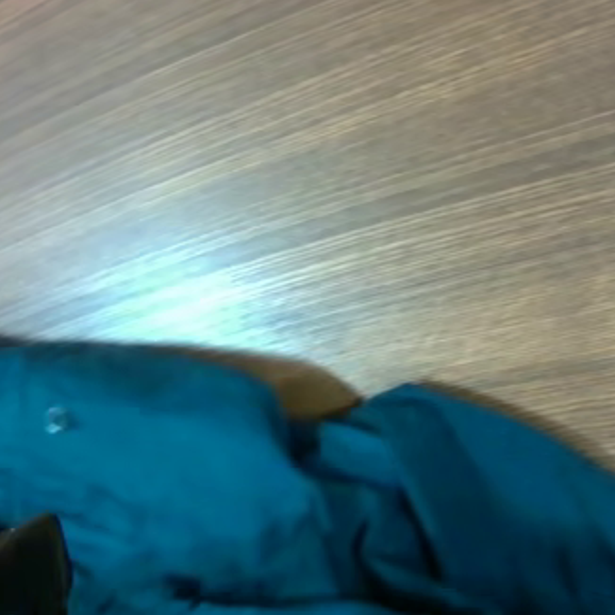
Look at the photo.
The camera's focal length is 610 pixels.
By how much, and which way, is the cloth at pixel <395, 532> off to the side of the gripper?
0.8 cm to the right
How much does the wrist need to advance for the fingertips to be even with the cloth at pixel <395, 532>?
Approximately 15.3 cm
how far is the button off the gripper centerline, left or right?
18.2 cm to the left
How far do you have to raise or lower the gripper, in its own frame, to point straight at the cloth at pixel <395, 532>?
14.2 cm down
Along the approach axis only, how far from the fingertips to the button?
Approximately 21.7 cm
